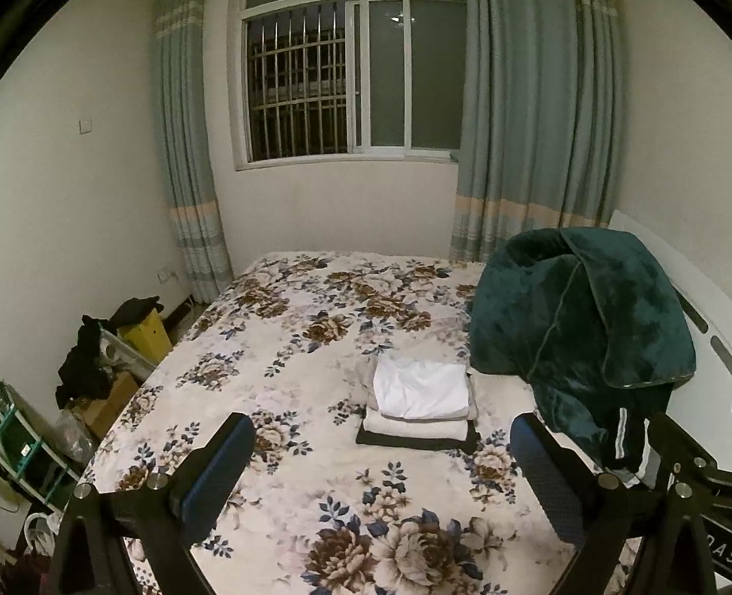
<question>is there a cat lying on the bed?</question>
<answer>no, there's no cat</answer>
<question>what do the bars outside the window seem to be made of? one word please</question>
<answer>metal</answer>
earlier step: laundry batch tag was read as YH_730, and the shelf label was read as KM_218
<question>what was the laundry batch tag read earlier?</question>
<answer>the laundry batch tag was YH_730.</answer>
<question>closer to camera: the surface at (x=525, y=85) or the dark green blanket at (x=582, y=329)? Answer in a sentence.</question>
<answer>The closer one is the dark green blanket at (x=582, y=329).</answer>
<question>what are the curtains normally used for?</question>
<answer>they're used to cover the window for privacy and to block light.</answer>
